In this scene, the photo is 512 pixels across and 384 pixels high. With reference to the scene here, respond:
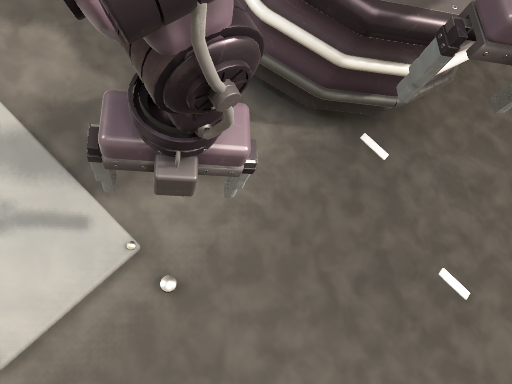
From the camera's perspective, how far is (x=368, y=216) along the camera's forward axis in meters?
0.67

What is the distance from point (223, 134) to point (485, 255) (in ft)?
1.98

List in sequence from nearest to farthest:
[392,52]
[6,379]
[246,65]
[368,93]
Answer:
[246,65] → [6,379] → [392,52] → [368,93]

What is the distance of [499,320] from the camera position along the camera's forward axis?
0.66 meters

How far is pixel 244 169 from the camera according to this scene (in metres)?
0.35

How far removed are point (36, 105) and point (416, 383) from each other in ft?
2.30

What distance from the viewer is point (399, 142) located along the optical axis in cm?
74.7

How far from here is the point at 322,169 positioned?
684mm

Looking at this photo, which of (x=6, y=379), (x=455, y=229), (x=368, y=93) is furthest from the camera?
(x=455, y=229)

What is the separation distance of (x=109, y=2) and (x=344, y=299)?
558 millimetres

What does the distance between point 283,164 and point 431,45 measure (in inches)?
13.25

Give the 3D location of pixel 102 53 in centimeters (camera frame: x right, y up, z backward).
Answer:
(-25.5, 23.1, -66.4)

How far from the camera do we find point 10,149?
1.820 feet

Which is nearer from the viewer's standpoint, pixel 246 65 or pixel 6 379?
pixel 246 65

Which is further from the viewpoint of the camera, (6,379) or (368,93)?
(368,93)

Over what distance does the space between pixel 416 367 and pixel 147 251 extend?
0.43 m

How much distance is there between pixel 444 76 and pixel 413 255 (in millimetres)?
316

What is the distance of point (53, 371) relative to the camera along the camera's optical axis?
483 mm

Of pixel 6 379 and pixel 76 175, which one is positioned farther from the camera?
pixel 76 175

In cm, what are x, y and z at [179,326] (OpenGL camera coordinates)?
(-10.3, -18.1, -53.6)

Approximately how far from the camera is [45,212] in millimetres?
535

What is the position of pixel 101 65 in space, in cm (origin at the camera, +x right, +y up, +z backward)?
(-25.4, 20.8, -65.5)

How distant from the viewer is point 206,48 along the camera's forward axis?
17.3 centimetres
